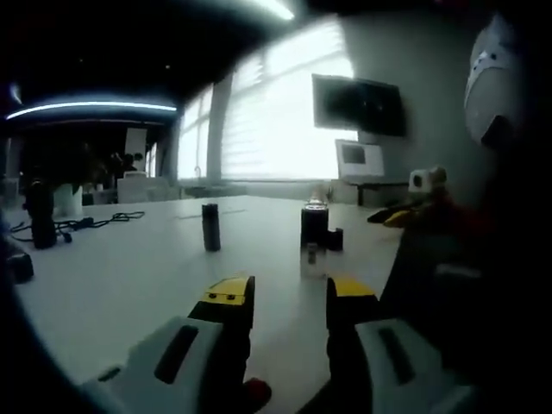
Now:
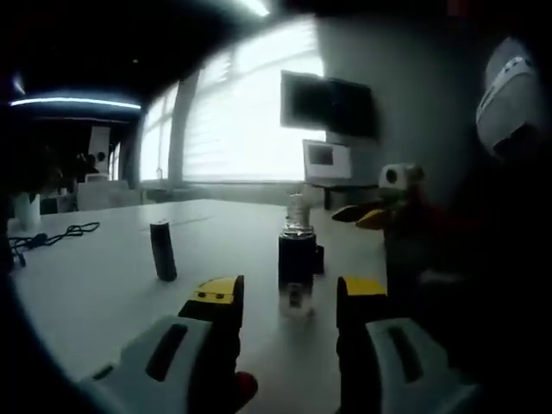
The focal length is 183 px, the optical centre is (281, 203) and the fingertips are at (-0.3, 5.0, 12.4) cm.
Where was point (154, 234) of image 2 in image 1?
[205, 212]
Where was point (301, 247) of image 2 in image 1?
[318, 222]
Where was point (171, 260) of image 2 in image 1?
[217, 235]
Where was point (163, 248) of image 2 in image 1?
[211, 224]
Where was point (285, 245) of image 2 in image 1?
[306, 223]
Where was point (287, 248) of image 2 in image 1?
[308, 222]
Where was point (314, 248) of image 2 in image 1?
[327, 225]
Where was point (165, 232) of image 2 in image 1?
[214, 211]
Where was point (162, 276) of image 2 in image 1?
[209, 247]
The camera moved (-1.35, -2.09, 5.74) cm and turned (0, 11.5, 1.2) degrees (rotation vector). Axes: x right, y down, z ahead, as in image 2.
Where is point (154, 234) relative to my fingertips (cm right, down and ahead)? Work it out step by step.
Same point in image 1: (205, 212)
Lens distortion: too large to triangulate
Estimated depth ~ 20.2 cm
Right of the camera ~ -17.2 cm
Down from the camera ~ 4.1 cm
Offset = (right, down, depth) - fingertips = (-17.2, 4.1, 20.2) - (-0.3, 5.0, 12.4) = (-16.9, -0.9, 7.8) cm
Between the fingers? no
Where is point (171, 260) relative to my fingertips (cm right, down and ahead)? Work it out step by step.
Same point in image 1: (217, 235)
Lens distortion: too large to triangulate
Estimated depth ~ 22.2 cm
Right of the camera ~ -16.1 cm
Down from the camera ~ 8.4 cm
Offset = (right, down, depth) - fingertips = (-16.1, 8.4, 22.2) - (-0.3, 5.0, 12.4) = (-15.8, 3.4, 9.8) cm
Between the fingers? no
